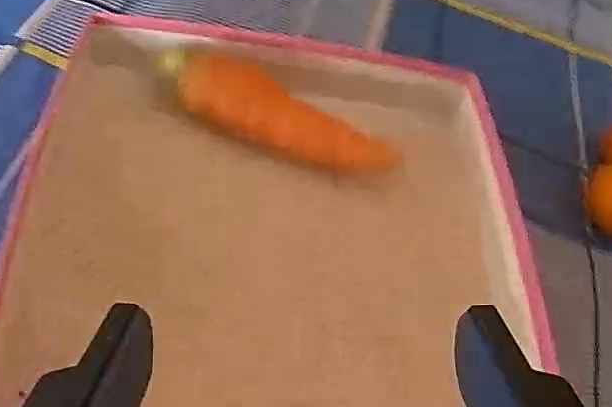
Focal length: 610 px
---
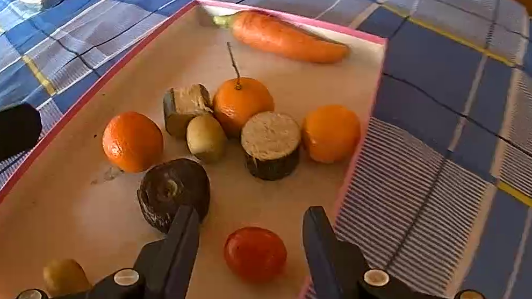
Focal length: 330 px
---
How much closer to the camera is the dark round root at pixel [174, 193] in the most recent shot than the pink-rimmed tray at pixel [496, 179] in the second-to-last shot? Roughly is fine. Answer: 0.08 m
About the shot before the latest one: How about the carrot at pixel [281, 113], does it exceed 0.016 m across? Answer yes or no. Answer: yes
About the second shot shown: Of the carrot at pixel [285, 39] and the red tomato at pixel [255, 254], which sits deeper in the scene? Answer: the carrot
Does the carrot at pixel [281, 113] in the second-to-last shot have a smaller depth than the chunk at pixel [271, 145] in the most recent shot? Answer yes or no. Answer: no
